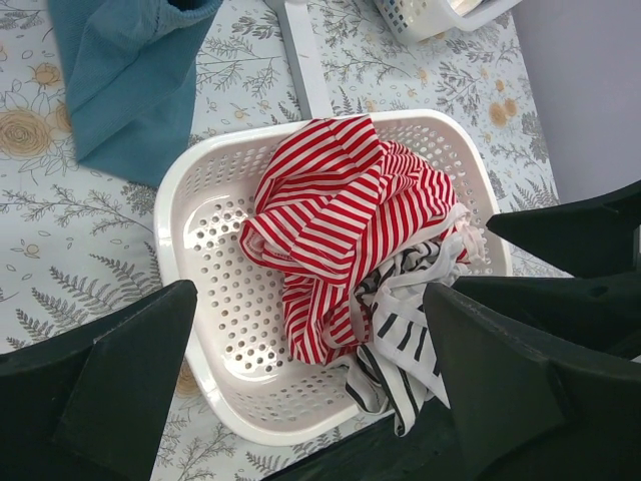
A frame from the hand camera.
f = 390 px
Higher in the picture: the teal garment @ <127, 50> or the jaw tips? The teal garment @ <127, 50> is higher in the picture.
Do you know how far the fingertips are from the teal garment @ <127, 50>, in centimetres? The teal garment @ <127, 50> is 25.2 cm away.
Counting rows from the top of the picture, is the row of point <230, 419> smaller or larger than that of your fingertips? The row number is larger for point <230, 419>.
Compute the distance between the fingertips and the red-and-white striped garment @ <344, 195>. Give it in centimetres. Approximately 16.3 cm.
